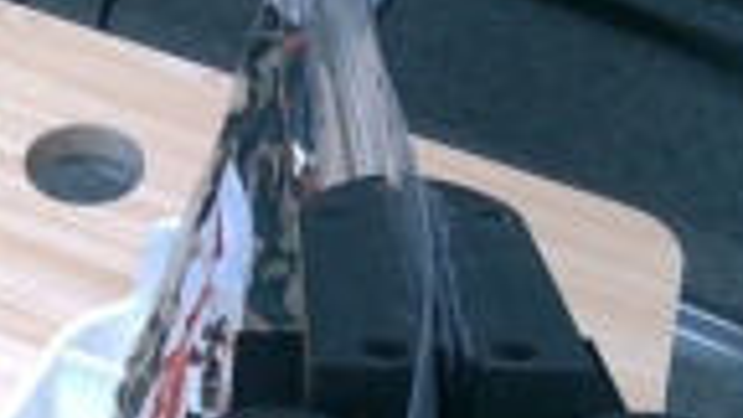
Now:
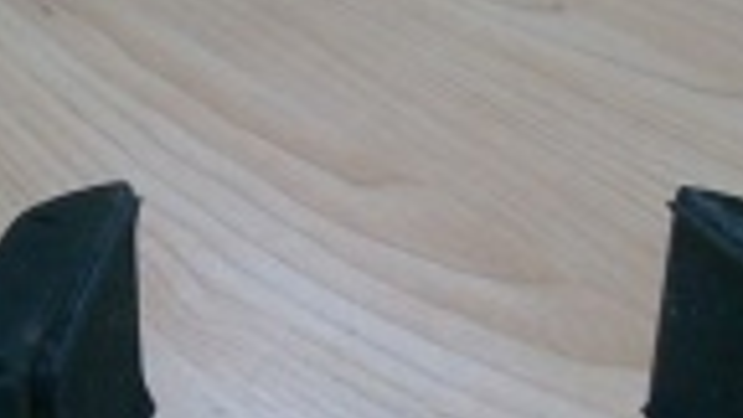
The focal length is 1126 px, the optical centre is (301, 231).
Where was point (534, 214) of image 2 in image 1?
out of view
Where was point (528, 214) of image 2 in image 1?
out of view
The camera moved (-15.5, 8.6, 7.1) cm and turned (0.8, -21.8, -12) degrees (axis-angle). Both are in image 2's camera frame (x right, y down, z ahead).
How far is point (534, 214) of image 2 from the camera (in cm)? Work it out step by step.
Match in image 1: out of view, so can't triangulate
Depth ≈ 30.0 cm
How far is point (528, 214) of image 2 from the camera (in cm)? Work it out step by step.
Match in image 1: out of view, so can't triangulate
Depth ≈ 30.0 cm
